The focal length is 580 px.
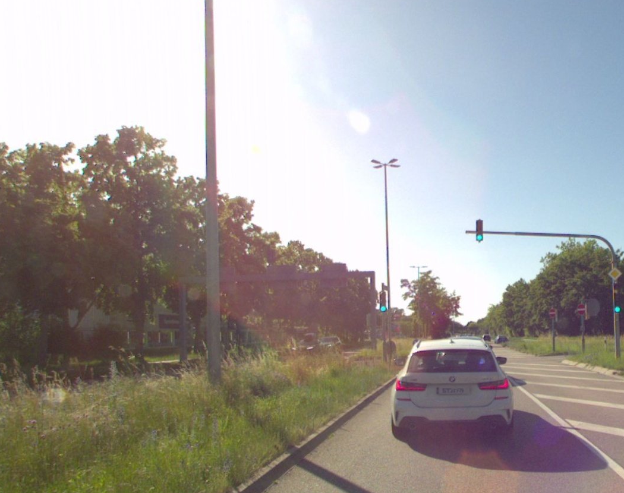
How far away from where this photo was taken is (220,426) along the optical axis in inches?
319

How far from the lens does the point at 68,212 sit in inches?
1517

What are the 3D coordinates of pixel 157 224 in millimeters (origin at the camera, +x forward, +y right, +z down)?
(45872, -10452, -1238)

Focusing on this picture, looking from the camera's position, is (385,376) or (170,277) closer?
(385,376)

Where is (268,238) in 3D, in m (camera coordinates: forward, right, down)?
(74.46, -4.43, -0.76)

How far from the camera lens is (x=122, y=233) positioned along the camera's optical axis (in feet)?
124

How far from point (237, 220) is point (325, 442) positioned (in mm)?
58861

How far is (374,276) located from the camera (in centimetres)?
3967

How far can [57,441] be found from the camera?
6.12 m

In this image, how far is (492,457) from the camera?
21.6 ft

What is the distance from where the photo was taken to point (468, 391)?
24.0 ft

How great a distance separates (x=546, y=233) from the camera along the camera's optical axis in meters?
22.0

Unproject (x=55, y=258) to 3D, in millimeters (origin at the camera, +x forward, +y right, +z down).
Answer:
(31926, -11894, 834)

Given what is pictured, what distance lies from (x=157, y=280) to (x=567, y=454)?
135ft

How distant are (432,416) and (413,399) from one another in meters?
0.37

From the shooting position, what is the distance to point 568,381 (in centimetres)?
1641

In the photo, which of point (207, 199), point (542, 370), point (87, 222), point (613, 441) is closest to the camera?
point (613, 441)

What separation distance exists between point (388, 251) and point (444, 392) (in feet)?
119

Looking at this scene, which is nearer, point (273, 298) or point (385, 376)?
point (385, 376)

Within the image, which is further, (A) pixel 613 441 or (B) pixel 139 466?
(A) pixel 613 441

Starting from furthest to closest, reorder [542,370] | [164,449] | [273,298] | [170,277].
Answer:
[273,298]
[170,277]
[542,370]
[164,449]

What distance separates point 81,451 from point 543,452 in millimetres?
5142

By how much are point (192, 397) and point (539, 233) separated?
16772 mm
